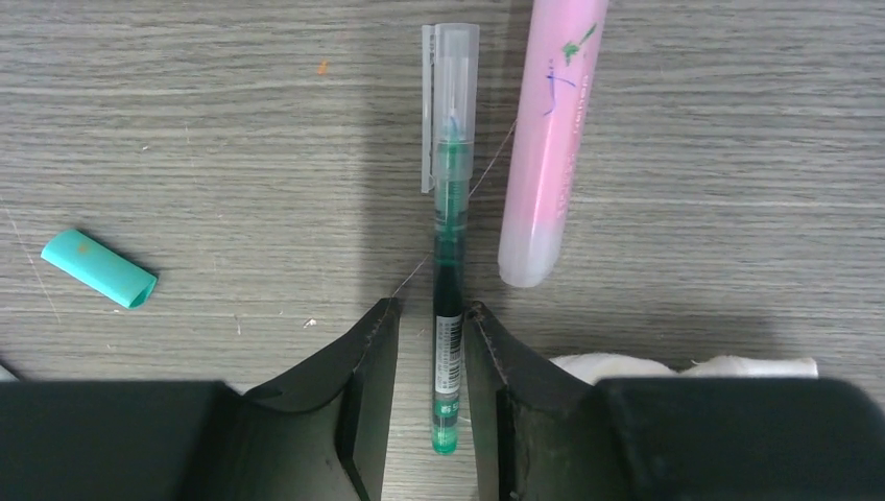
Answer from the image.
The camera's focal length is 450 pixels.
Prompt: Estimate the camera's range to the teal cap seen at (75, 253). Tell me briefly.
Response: Looks like 139 mm.

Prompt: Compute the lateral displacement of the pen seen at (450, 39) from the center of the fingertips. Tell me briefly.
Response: Just about 6 mm to the right.

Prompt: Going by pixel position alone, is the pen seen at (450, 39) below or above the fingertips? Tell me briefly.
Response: In the frame, the pen seen at (450, 39) is above the fingertips.

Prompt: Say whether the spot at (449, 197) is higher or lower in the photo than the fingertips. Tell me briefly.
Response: In the photo, the spot at (449, 197) appears higher than the fingertips.

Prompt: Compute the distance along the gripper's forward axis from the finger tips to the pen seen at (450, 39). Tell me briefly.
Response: About 32 mm, forward only.

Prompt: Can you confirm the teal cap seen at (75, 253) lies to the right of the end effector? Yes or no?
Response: no

